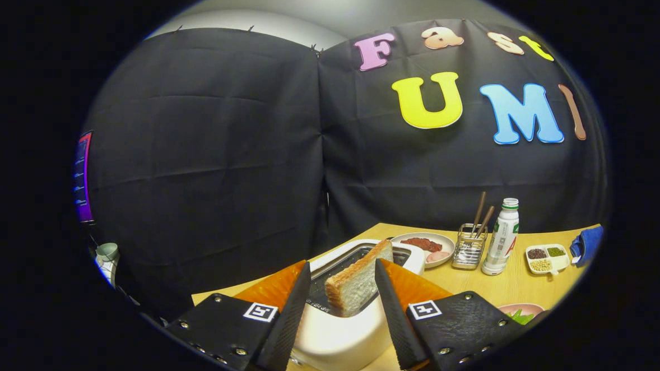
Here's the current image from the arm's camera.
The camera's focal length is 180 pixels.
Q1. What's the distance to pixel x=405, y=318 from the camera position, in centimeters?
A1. around 5.9 cm

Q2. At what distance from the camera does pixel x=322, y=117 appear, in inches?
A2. around 42.3 in

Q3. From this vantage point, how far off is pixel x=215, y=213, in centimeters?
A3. around 62.8 cm

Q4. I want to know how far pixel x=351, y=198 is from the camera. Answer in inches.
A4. around 39.2 in

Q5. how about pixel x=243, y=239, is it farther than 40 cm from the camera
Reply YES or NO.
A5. YES

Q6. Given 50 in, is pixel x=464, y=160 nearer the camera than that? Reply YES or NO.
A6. YES

